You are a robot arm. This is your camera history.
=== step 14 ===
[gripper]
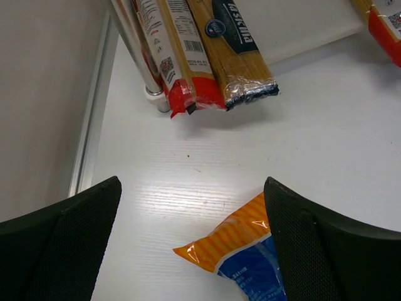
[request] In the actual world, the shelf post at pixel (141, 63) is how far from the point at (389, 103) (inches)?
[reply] 16.1 in
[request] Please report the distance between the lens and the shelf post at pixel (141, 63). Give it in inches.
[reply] 11.7 in
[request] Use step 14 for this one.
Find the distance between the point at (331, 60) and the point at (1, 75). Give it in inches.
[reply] 21.1 in
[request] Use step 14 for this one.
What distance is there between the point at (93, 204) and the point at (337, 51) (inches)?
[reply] 19.2 in
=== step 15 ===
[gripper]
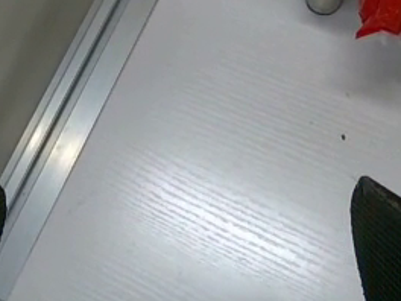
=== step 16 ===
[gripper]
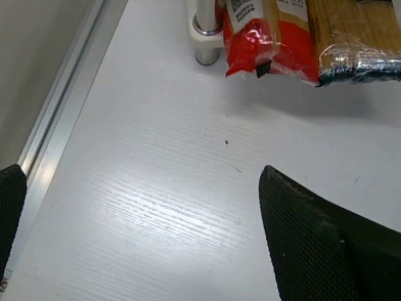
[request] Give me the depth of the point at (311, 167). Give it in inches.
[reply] 16.0 in
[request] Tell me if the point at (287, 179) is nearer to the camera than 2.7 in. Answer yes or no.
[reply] no
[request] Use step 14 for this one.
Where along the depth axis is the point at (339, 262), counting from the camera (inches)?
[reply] 2.6 in
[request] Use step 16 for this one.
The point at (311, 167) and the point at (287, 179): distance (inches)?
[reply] 11.3 in
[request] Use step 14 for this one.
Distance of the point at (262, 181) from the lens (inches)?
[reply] 15.2 in
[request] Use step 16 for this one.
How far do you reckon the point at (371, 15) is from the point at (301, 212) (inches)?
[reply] 11.4 in
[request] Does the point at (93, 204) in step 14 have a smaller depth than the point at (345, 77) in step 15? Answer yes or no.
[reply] yes
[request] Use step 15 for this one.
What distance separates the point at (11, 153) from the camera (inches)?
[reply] 16.1 in
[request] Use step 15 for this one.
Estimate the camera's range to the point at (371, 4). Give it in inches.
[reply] 12.3 in
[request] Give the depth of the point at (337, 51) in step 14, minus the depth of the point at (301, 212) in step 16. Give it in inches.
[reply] 13.1 in
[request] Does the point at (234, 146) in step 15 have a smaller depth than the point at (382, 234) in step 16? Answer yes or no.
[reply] no
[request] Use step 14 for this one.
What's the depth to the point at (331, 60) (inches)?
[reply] 17.2 in
